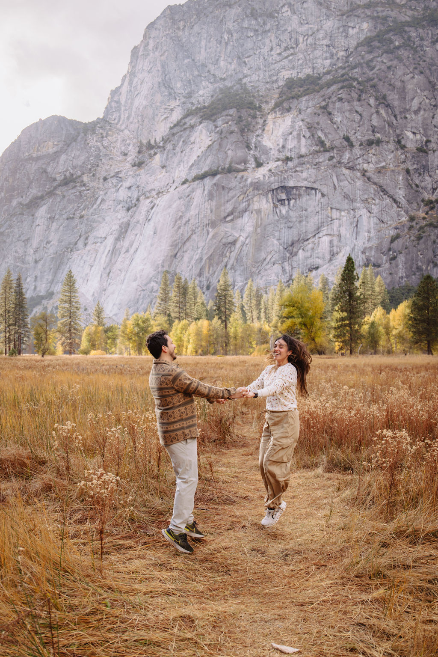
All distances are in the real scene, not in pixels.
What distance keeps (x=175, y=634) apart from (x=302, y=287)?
3936 centimetres

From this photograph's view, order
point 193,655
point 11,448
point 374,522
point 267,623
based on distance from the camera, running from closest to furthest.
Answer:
point 193,655, point 267,623, point 374,522, point 11,448

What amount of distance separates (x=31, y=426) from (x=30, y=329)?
6117cm

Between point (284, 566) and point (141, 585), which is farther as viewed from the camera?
point (284, 566)

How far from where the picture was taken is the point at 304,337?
39594mm

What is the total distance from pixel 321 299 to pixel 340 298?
315 centimetres

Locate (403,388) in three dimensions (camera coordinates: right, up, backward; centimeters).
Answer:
(477, -154, -899)

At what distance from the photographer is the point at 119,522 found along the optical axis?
12.0ft

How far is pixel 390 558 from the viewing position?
2900mm

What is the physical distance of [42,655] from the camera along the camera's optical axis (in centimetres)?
175

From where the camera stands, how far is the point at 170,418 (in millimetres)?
3371

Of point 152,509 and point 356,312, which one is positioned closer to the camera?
point 152,509

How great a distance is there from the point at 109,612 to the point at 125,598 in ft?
0.47

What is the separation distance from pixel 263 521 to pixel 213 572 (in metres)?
1.05

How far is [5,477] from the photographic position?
466 cm

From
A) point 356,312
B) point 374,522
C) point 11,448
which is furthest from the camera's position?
point 356,312

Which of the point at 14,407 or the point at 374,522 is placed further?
the point at 14,407

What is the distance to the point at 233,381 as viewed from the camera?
1250 centimetres

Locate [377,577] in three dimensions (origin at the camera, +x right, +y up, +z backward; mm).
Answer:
(1264, -1977, -2773)

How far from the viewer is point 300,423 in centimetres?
671

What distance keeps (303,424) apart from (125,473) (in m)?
3.55

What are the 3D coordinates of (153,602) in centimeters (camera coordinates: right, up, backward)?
(-45, -186, -237)

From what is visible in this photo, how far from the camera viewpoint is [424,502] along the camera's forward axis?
365cm
